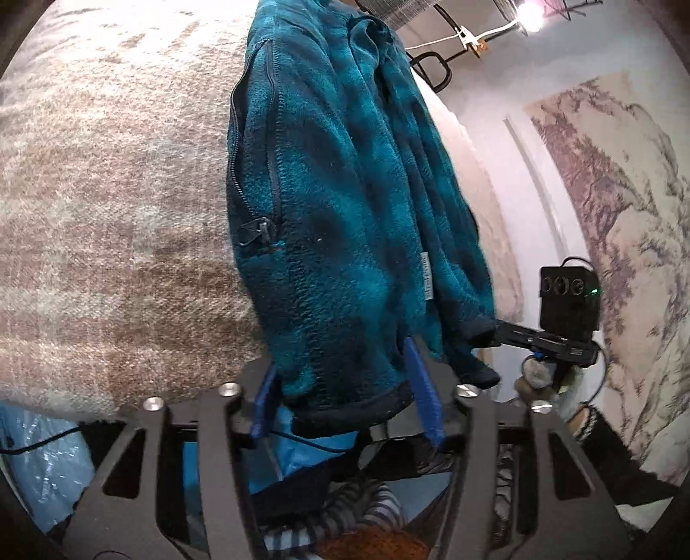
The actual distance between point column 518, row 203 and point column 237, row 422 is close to 53.6 inches.
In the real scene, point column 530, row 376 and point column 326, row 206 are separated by 11.3 inches, point to point.
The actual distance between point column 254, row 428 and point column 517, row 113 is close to 63.4 inches.
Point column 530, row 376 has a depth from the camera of 9.1 inches.
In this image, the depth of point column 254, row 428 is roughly 2.6 inches.
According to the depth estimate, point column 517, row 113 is 39.4 inches from the camera.
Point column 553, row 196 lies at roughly 35.3 inches from the camera.
